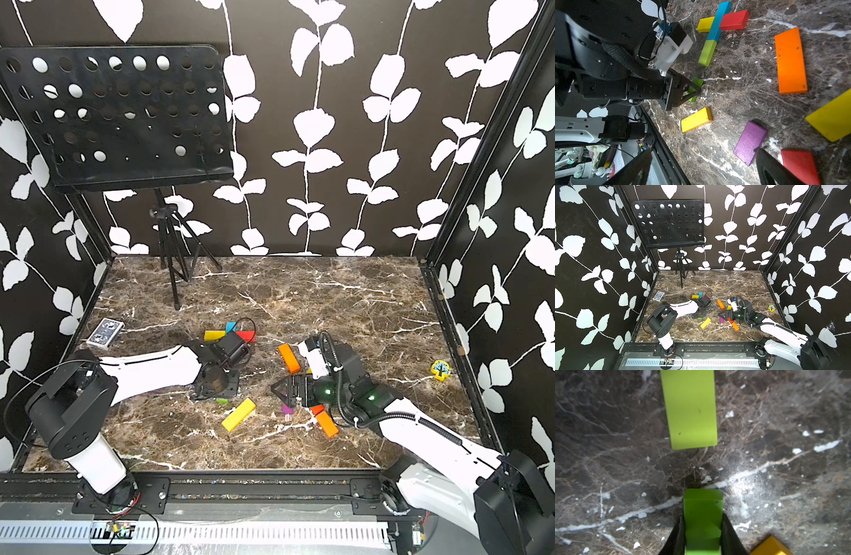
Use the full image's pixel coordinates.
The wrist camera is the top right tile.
[request] In this picture, the purple block seen at (750, 142) is left of the gripper or right?
[reply] right
[request] Which one are the fingertips closer to: the cyan block seen at (718, 20) or the green block seen at (696, 82)?
[reply] the green block
[request] The gripper tips — how far from the yellow block seen at (705, 24)?
[reply] around 30.7 cm
[request] Which direction, left or right, aligns the end effector with the lime block seen at (707, 52)?
[reply] right
